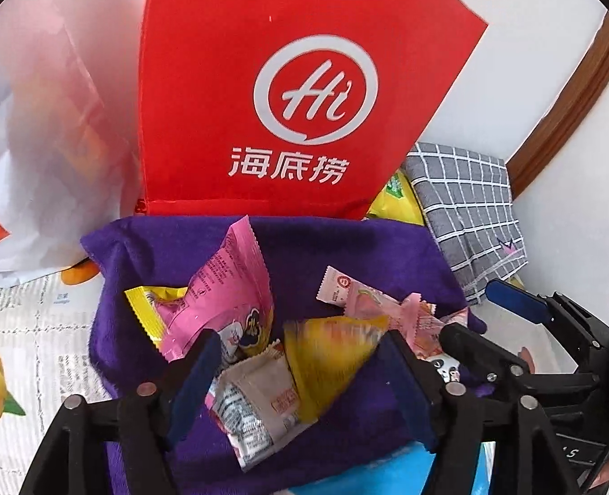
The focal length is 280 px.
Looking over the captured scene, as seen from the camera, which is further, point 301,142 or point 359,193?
point 359,193

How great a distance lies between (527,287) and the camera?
505 mm

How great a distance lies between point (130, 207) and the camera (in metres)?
0.21

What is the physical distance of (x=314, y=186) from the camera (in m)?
0.23

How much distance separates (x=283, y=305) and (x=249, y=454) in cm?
12.6

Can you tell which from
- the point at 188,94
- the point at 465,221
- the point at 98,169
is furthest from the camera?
the point at 465,221

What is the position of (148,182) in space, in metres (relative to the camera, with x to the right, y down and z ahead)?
(-0.116, -0.050, 0.179)

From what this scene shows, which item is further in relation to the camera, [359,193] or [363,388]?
[359,193]

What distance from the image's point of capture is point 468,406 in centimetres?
6.0

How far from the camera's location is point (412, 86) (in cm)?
17.0

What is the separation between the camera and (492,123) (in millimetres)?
377

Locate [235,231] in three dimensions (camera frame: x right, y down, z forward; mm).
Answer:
(-50, -12, 196)

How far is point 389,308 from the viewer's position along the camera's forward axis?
225 mm

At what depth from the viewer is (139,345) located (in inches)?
5.98

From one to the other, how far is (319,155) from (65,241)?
0.683 ft

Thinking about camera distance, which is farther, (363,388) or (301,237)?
(301,237)

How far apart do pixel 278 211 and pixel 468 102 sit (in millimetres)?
348

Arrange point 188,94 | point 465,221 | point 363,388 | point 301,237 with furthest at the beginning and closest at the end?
1. point 465,221
2. point 301,237
3. point 363,388
4. point 188,94

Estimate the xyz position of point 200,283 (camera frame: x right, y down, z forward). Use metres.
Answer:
(-0.064, 0.022, 0.160)

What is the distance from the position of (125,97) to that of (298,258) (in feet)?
0.77

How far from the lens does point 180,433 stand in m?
0.06

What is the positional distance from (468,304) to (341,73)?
0.29 metres

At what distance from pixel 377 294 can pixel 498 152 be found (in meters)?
0.48
